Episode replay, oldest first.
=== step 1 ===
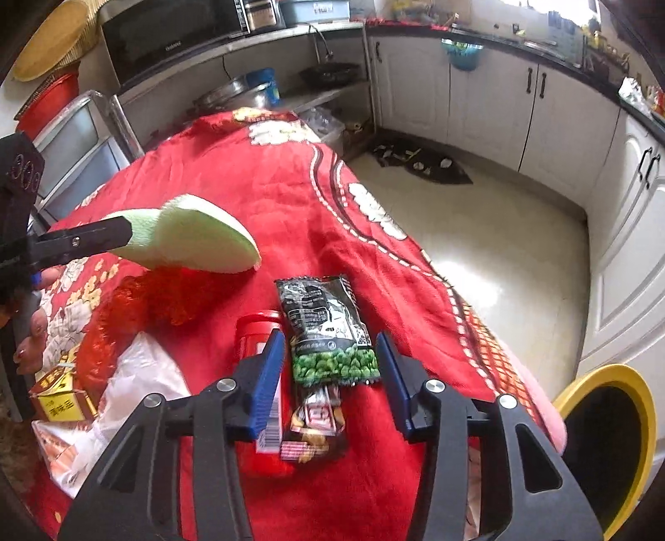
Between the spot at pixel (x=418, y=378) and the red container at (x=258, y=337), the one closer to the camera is the spot at pixel (x=418, y=378).
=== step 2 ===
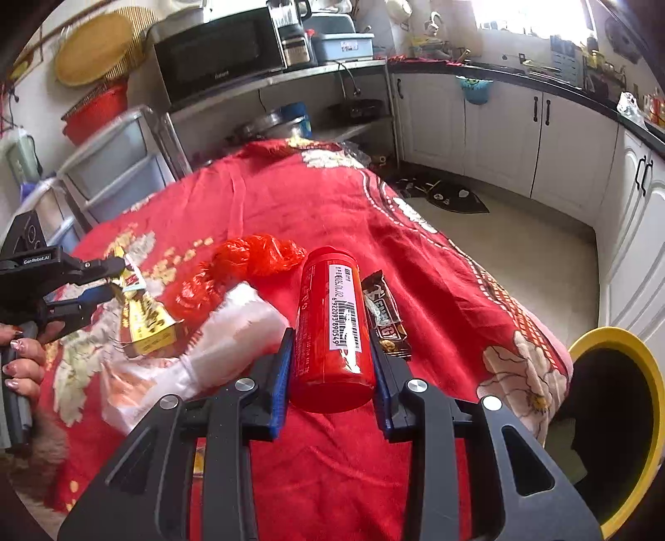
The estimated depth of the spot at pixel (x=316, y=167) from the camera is 16.6 in.
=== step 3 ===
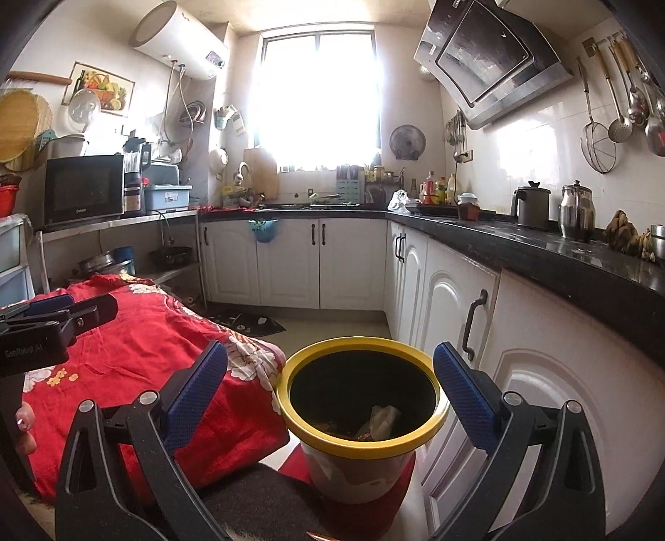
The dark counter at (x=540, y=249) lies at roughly 7.0 in from the camera.
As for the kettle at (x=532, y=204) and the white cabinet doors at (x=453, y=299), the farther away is the kettle.
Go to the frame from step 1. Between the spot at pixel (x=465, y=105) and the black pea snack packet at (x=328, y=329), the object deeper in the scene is the spot at pixel (x=465, y=105).
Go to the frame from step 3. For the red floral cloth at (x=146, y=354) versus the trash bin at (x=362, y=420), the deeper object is the trash bin.
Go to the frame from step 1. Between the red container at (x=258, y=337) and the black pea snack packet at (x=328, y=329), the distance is 1.5 in.
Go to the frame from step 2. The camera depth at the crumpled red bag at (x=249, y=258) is 8.7 in.
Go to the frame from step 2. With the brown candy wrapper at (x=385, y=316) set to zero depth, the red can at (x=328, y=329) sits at -3.5 in.
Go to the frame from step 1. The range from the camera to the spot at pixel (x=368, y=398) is 4.8 in.
